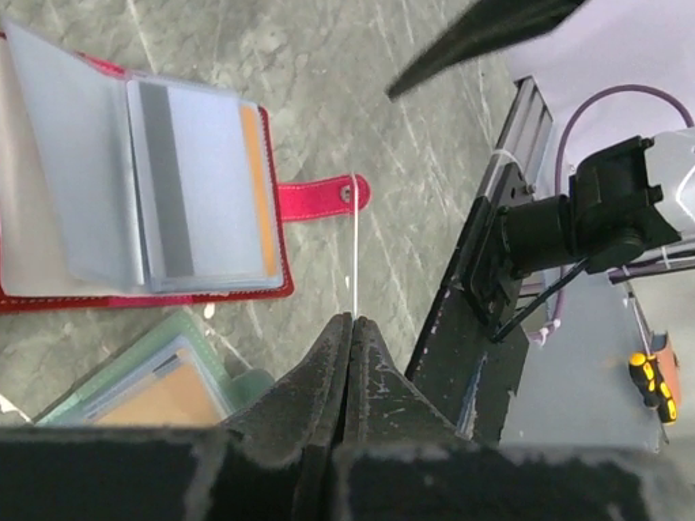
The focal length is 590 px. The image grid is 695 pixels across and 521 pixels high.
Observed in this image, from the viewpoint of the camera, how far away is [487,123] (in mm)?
586

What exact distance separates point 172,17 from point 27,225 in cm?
15.3

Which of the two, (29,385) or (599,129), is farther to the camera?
(599,129)

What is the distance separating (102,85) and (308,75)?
15.6cm

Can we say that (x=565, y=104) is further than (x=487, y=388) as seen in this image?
Yes

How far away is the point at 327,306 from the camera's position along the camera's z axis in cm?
33.9

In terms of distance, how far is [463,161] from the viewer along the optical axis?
1.708ft

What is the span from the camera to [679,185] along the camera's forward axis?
0.410 meters

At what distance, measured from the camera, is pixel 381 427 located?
0.079 m

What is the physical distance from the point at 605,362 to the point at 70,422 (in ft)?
2.174

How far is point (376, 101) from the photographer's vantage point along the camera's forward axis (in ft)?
1.400

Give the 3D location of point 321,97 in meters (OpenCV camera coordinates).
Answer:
(-0.016, -0.104, 0.377)

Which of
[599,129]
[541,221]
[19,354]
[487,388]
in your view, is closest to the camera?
[19,354]

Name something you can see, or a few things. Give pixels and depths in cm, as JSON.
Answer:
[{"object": "credit cards", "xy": [201, 180], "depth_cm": 26.4}]

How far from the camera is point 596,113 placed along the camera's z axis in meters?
0.721

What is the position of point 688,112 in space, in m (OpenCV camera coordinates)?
(0.404, -0.175, 0.668)

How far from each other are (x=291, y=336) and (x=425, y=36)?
32.9 centimetres

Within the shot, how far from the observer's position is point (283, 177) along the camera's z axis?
0.334 metres
